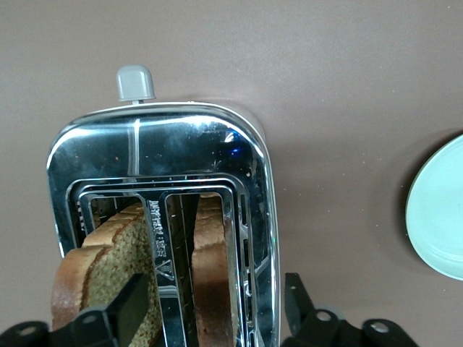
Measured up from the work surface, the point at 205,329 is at 21.8 cm.
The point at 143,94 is 13.1 cm above the work surface.
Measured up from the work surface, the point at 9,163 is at 0.0 cm.
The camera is 34.8 cm above the work surface.
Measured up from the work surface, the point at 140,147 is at 18.3 cm.
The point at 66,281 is 22.0 cm above the work surface.
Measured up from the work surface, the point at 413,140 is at 0.0 cm.
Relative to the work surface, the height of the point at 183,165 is 18.4 cm.
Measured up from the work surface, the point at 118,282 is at 19.4 cm.
